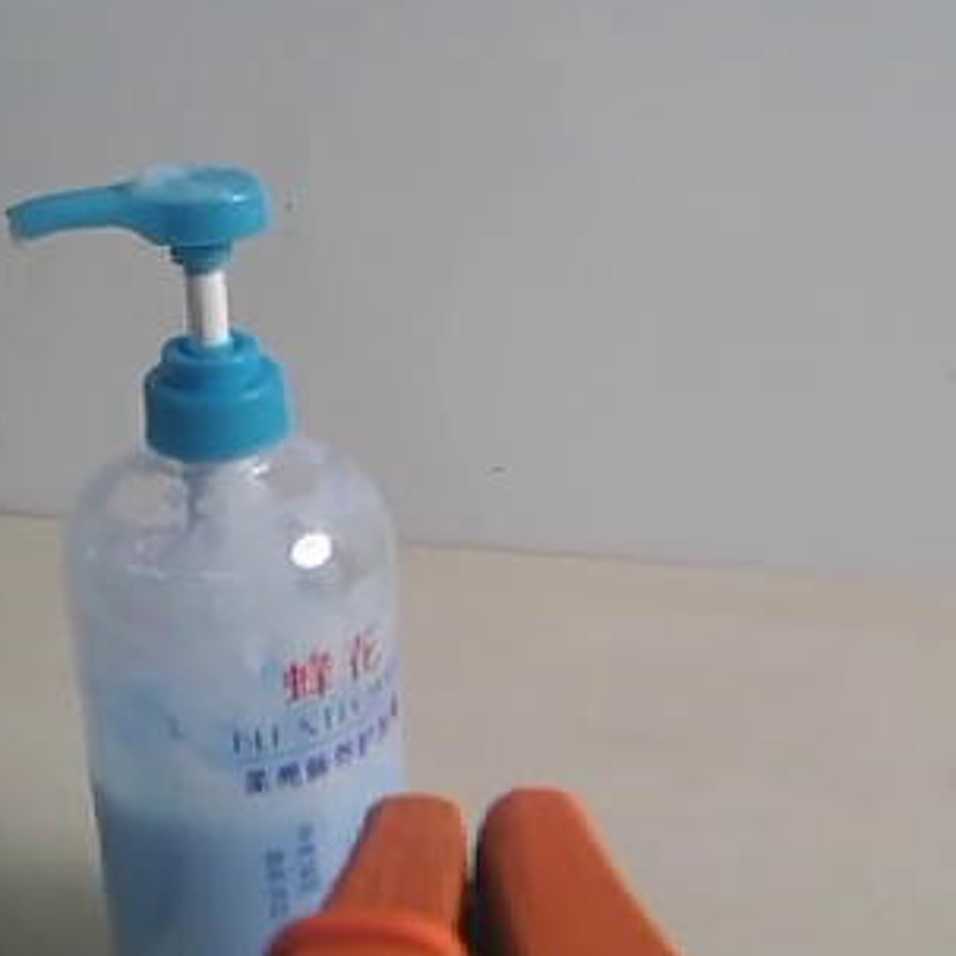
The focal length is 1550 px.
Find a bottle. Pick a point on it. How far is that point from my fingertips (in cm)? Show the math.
Where the fingertips would meet: at (476, 919), depth: about 12.0 cm
Bottle: at (231, 553), depth: about 37.1 cm
Ahead = object depth - fingertip depth = 37.1 - 12.0 = 25.1 cm
Right of the fingertips: about -5.5 cm
Down from the fingertips: about -1.7 cm
Distance = sqrt(ahead^2 + right^2 + down^2) = sqrt(25.1^2 + (-5.5)^2 + (-1.7)^2) = 25.8 cm
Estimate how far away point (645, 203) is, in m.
0.626
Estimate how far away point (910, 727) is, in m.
0.592
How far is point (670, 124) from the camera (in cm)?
60.8
